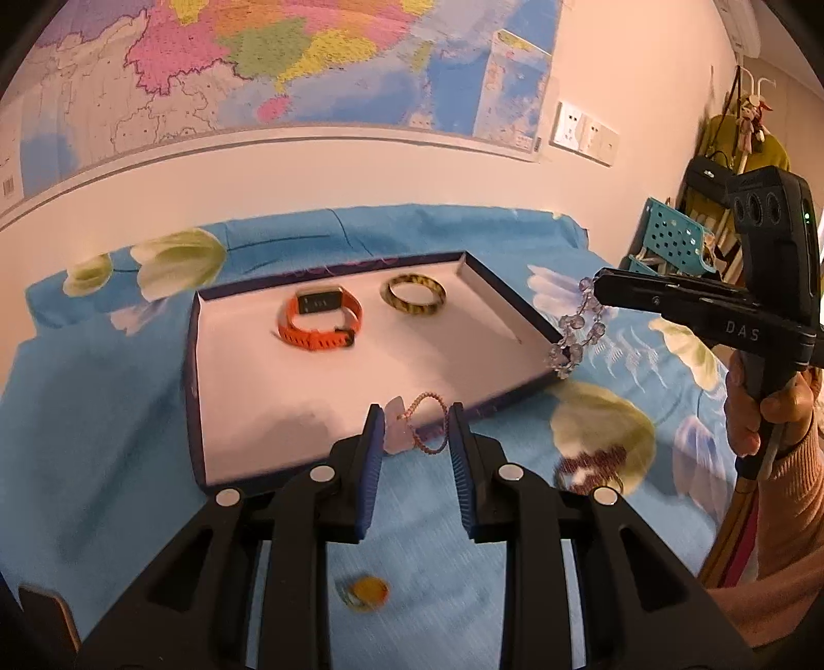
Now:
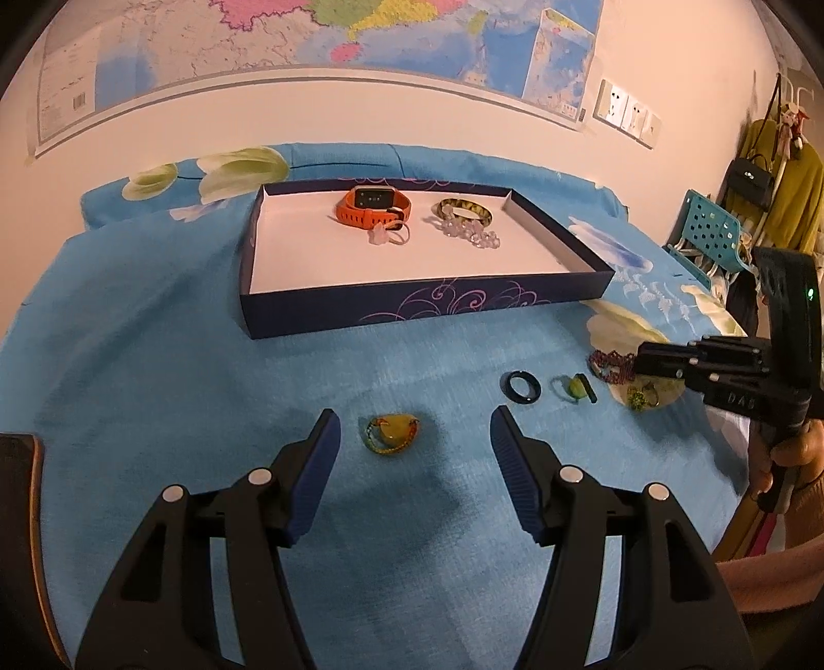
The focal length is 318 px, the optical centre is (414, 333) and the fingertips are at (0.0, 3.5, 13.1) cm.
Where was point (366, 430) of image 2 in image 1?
[342, 591]
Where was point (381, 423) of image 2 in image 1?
[354, 589]
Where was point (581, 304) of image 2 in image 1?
[544, 394]
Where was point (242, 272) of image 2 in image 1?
[192, 447]
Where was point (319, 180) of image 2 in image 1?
[256, 277]
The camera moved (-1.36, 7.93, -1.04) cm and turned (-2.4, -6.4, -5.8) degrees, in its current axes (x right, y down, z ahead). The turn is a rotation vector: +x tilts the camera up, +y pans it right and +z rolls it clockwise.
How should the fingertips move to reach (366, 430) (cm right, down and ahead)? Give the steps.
In image 1: (342, 591)
Lens distortion: too large to triangulate
Estimated depth ≈ 14.0 cm
Right of the camera ≈ -2.2 cm
Down from the camera ≈ 4.5 cm
Offset = (right, down, depth) - fingertips = (-2.2, 4.5, 14.0) - (0.0, 3.5, 13.1) = (-2.2, 1.0, 0.9) cm
Is that point where the fingertips would close? maybe
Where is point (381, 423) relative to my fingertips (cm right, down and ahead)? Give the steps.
In image 1: (354, 589)
Lens distortion: too large to triangulate
Estimated depth ≈ 13.7 cm
Right of the camera = (x - centre x) × depth / focal length = (381 - 414) × 13.7 / 318 = -1.4 cm
Down from the camera = (y - centre y) × depth / focal length = (423 - 333) × 13.7 / 318 = 3.9 cm
Offset = (right, down, depth) - fingertips = (-1.4, 3.9, 13.7) - (0.0, 3.5, 13.1) = (-1.4, 0.4, 0.6) cm
Is that point where the fingertips would close? yes
